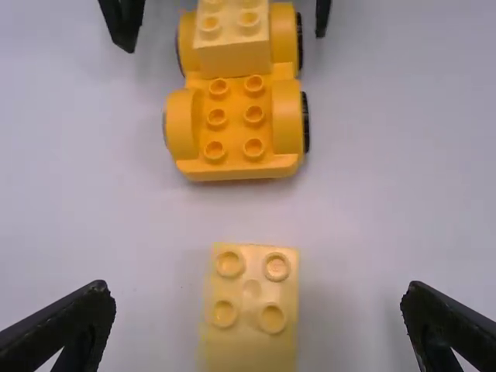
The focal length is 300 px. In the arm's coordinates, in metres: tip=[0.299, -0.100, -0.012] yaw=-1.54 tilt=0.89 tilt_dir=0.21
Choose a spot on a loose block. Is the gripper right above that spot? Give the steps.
Loose block: pixel (252, 311)
Spot straight below the gripper: (260, 299)
Offset right in the image ~ -0.003 m
Offset up in the image ~ -0.004 m
Image right, in the arm's axes = (cos(yaw), sin(yaw)) = (cos(-1.54), sin(-1.54)) = (0.031, -1.000)
Image up, in the arm's axes = (-sin(yaw), cos(yaw)) = (1.000, 0.031)
Move = offset right * image right + offset up * image up = -0.003 * (0.031, -1.000) + (-0.004) * (1.000, 0.031) = (-0.004, 0.003) m
Goal = tip + move = (0.299, -0.100) + (-0.004, 0.003) = (0.295, -0.097) m
Length of the move = sqrt((-0.004)**2 + 0.003**2) = 0.005 m
Lined up (within 0.02 m)? 0.005 < 0.02, so yes
